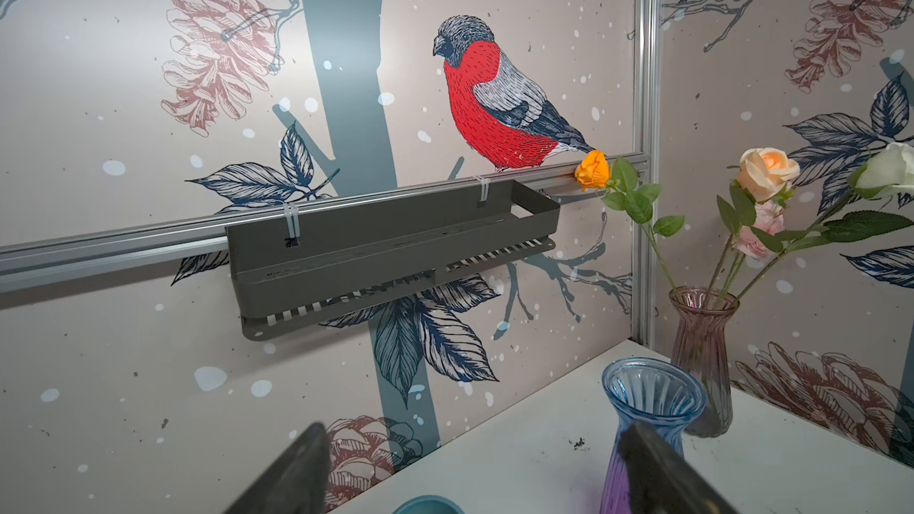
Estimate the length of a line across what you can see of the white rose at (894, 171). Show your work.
Real size ≈ 5.1 cm
Opposite edges: (892, 142), (896, 193)
Apparent size = sqrt((896 - 892)^2 + (193 - 142)^2) = 51 px
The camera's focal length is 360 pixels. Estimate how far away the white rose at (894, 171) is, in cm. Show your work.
Distance from the camera = focal length * real size / apparent size = 360 * 5.1 / 51 = 36.0 cm
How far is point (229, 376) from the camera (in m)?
0.460
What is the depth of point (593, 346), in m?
0.850
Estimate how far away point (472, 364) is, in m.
0.669
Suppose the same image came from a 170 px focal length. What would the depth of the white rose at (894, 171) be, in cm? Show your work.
Distance from the camera = focal length * real size / apparent size = 170 * 5.1 / 51 = 17.0 cm
